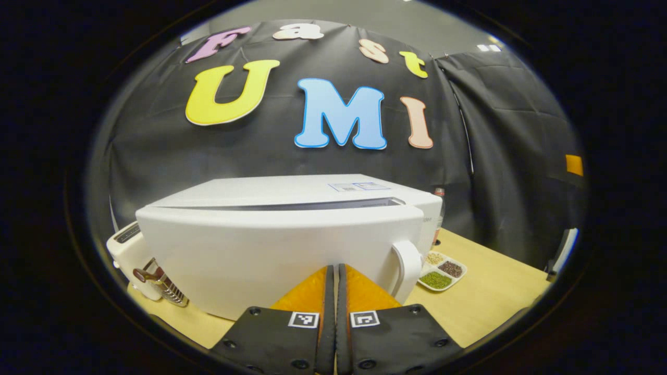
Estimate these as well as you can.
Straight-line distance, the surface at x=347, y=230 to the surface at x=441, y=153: 874 millimeters.
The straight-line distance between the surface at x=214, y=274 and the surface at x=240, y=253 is 57 millimeters.
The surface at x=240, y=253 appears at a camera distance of 124 millimeters.
